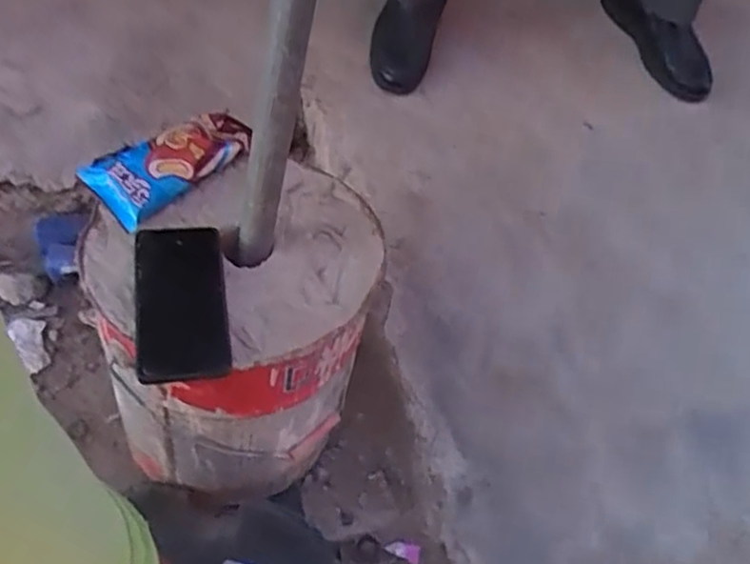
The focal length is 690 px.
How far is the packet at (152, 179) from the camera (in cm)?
71.9
